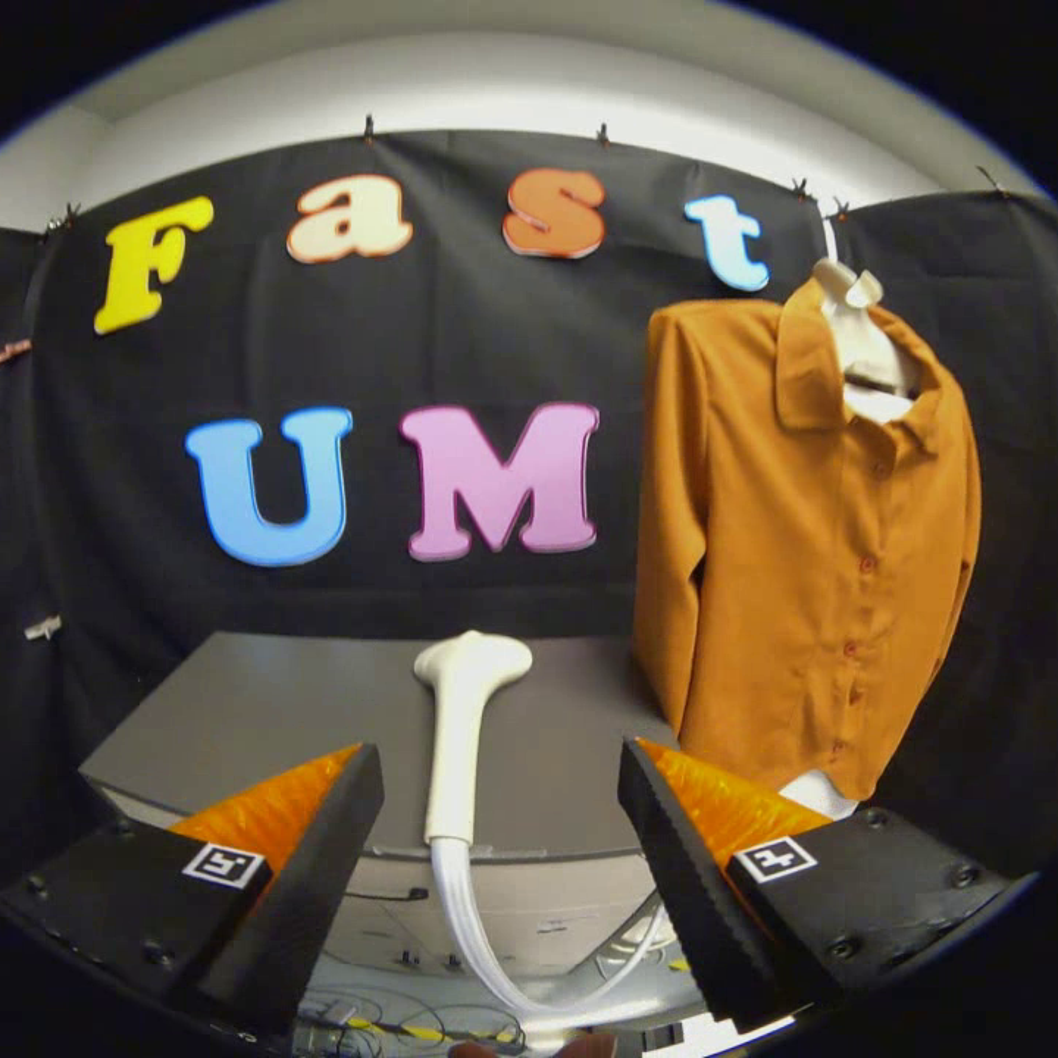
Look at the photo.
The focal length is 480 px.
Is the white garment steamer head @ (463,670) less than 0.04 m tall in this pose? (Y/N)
N.

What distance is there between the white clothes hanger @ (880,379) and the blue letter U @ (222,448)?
Approximately 0.956 m.

